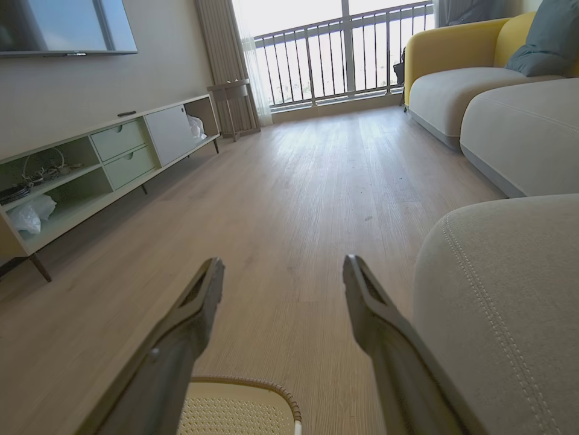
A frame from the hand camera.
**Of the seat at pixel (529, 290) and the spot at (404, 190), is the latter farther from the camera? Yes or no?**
Yes.

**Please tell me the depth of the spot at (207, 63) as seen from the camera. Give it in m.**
3.317

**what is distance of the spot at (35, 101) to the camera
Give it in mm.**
1471

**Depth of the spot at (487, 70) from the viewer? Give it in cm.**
169.8

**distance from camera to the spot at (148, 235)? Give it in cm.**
140.6

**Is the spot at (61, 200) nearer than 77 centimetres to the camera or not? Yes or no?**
No.

